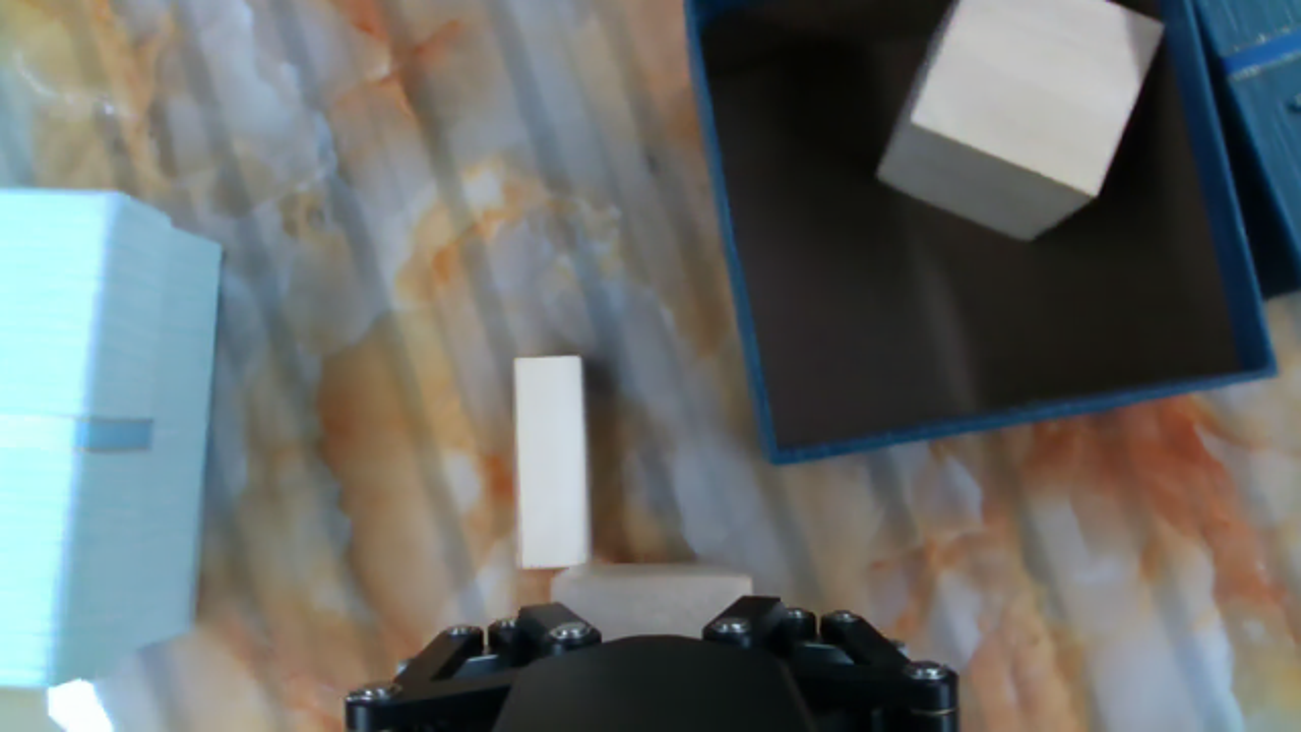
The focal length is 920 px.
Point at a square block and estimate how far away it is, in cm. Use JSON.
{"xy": [1013, 118], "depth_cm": 27.9}
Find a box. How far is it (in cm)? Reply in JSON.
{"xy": [932, 328], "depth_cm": 33.4}
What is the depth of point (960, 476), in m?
0.333
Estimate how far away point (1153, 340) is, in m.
0.322
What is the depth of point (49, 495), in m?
0.267
